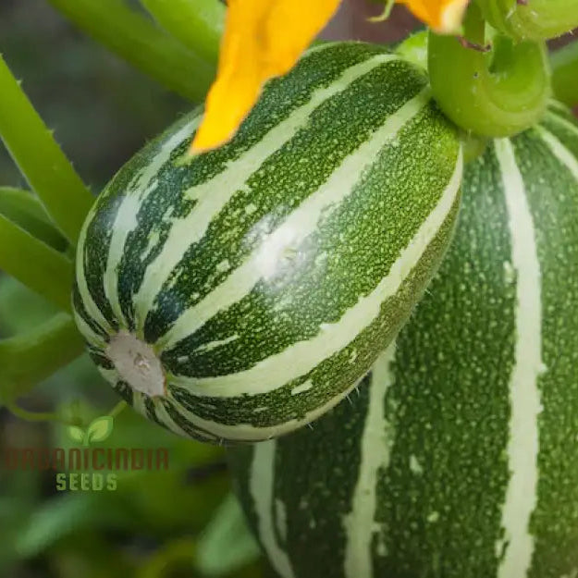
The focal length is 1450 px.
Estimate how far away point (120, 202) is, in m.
0.398
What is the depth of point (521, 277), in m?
0.451
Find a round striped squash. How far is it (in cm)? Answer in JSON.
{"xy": [270, 248], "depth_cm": 37.8}
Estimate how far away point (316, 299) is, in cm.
38.0
